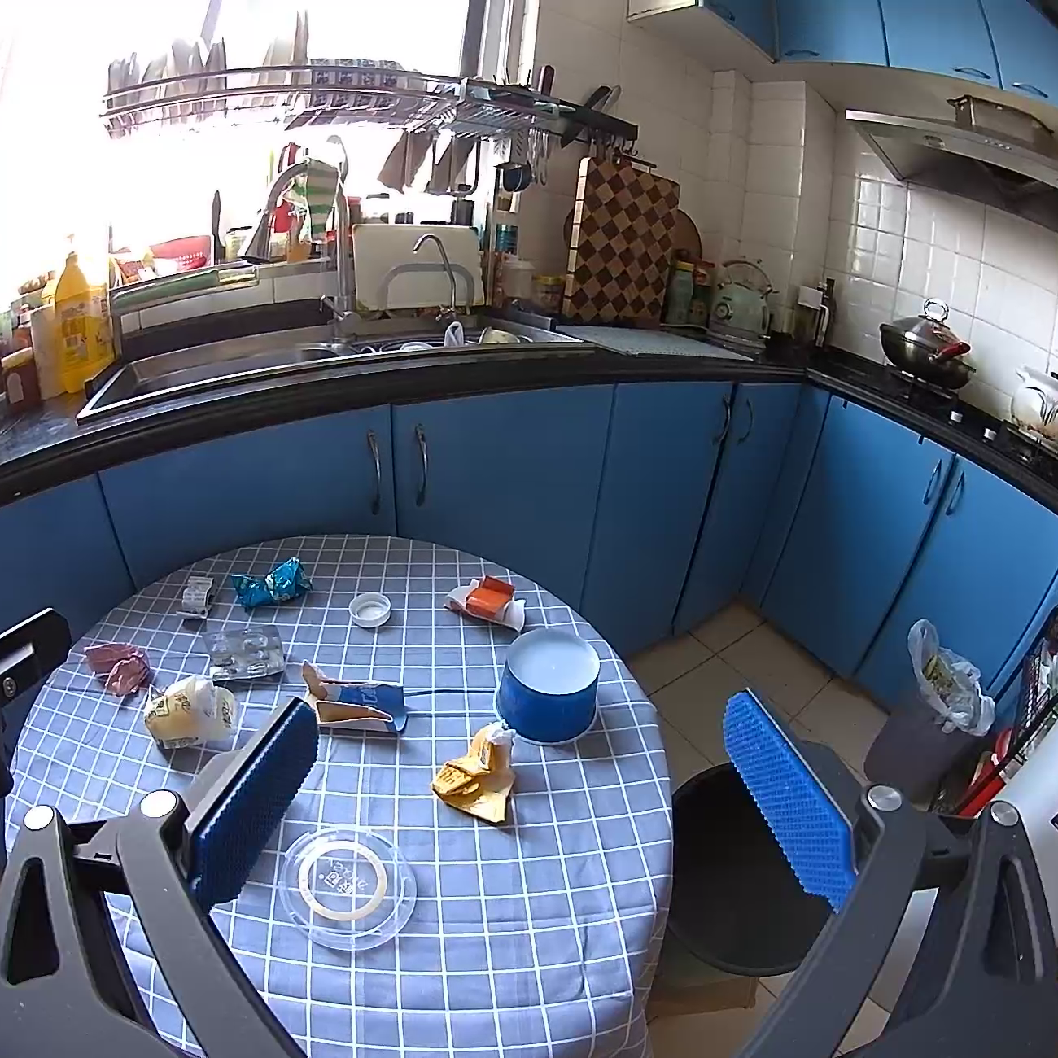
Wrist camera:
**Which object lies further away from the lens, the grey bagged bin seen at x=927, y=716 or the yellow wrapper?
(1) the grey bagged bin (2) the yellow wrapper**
1

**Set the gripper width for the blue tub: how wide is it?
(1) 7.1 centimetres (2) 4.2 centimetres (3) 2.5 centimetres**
1

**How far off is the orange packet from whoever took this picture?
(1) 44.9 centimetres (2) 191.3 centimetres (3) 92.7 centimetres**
1

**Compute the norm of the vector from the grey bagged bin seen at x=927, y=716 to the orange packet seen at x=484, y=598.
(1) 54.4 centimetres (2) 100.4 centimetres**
2

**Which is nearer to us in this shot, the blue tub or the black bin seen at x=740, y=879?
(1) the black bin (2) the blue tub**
2

